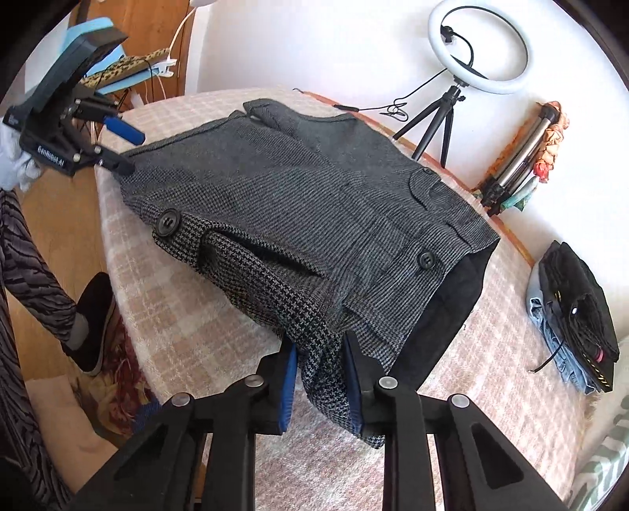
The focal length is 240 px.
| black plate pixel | Can't see any black plate |
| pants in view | Yes |
